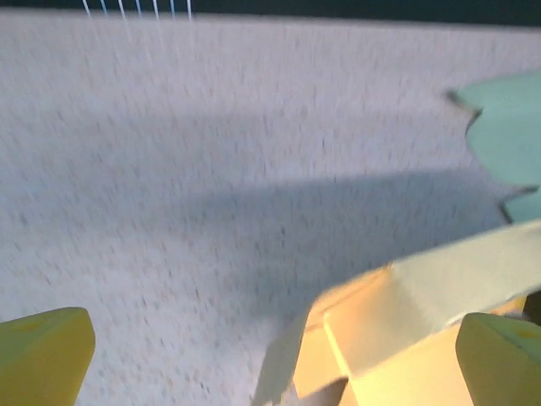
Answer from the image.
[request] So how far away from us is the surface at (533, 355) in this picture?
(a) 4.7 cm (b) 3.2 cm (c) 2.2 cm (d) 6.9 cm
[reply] d
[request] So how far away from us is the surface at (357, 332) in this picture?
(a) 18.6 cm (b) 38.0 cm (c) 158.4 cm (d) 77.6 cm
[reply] a
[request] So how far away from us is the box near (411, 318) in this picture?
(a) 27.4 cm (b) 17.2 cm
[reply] b
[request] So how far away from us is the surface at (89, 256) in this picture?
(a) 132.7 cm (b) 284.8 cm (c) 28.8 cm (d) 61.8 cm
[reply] c
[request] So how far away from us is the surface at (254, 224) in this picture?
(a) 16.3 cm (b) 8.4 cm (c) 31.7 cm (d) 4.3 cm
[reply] c
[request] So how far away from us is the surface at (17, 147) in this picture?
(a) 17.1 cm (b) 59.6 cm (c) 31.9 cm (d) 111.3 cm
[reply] c
